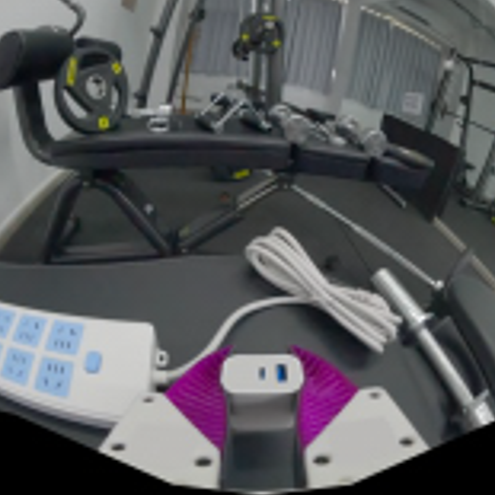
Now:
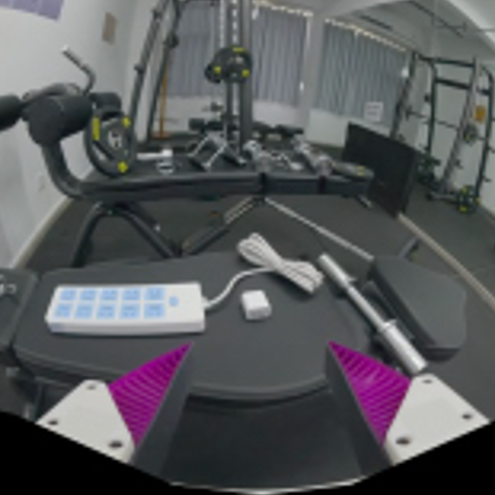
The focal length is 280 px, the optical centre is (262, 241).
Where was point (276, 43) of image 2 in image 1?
[309, 26]
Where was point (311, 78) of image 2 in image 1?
[344, 66]
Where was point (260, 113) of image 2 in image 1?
[289, 96]
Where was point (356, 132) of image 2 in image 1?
[393, 124]
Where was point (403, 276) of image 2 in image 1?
[489, 312]
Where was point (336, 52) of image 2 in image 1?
[372, 42]
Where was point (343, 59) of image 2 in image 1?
[379, 49]
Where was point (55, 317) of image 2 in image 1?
out of view
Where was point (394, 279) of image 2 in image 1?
[480, 317]
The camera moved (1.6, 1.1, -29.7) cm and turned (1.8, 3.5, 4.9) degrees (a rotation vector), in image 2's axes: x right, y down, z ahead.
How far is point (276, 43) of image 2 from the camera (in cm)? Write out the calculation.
Match in image 1: (309, 26)
Lens distortion: too large to triangulate
Estimated depth ≈ 367.3 cm
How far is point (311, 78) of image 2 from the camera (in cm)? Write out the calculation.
Match in image 1: (344, 66)
Lens distortion: too large to triangulate
Estimated depth ≈ 399.3 cm
